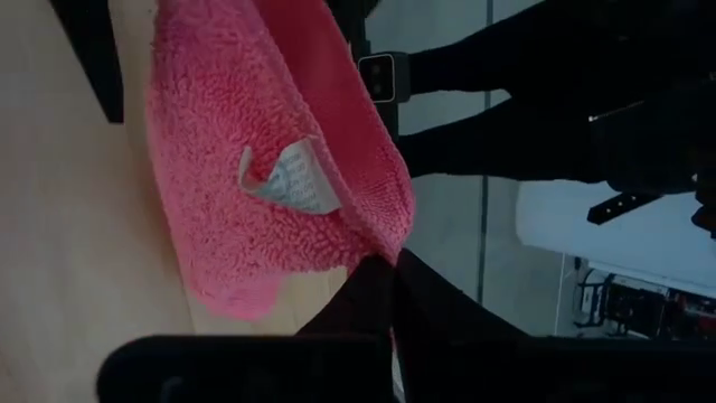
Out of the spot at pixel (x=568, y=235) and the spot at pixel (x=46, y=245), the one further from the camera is the spot at pixel (x=568, y=235).
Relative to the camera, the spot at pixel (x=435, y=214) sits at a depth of 78.2 inches.
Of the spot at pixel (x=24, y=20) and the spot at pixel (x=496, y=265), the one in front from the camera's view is the spot at pixel (x=24, y=20).
